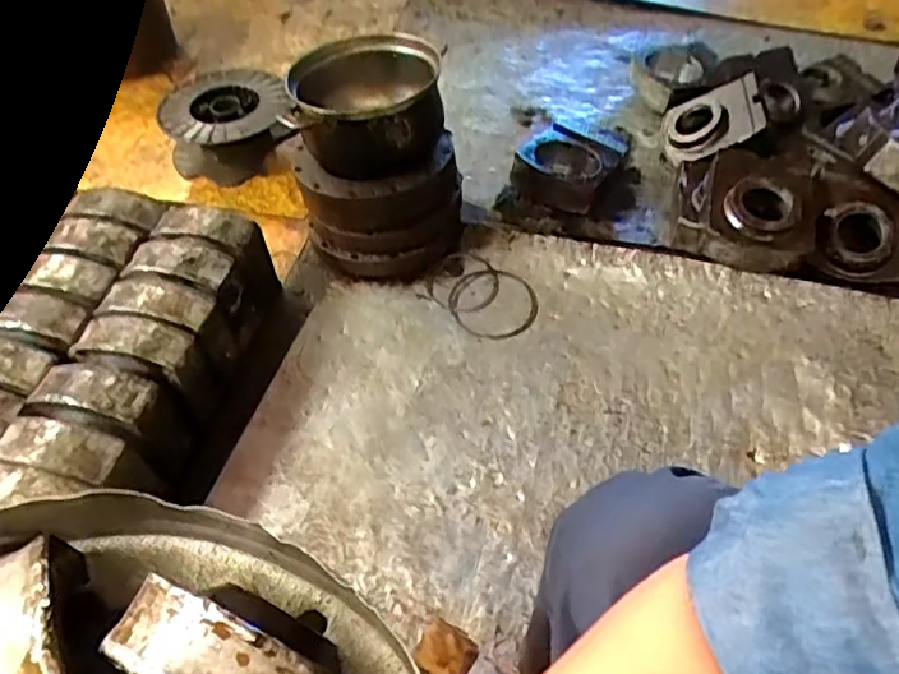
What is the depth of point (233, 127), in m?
1.381
